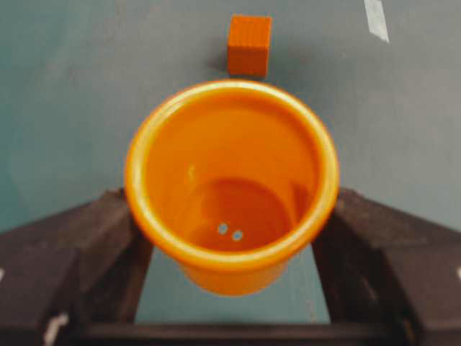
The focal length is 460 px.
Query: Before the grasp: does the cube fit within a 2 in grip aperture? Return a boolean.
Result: True
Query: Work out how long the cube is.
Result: Looks like 1.4 in.
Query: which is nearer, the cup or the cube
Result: I'd say the cup.
